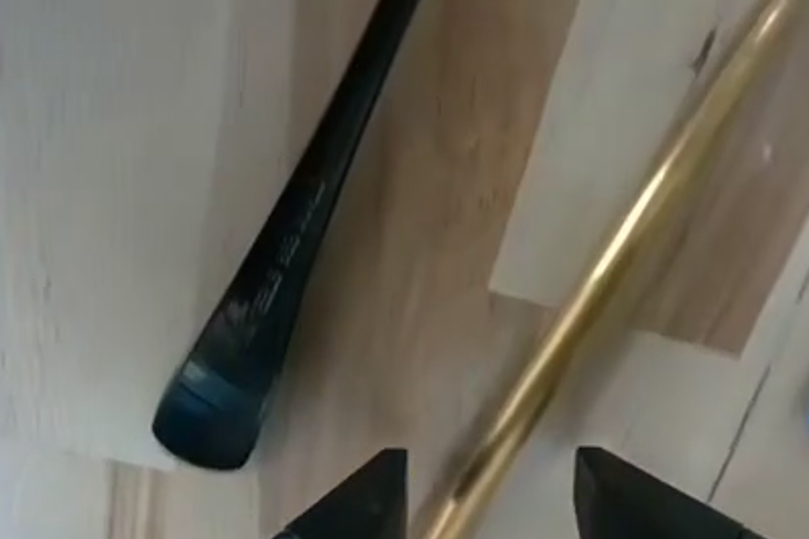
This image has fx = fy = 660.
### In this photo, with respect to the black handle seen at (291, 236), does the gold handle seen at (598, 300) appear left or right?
right

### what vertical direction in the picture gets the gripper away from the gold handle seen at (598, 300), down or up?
down

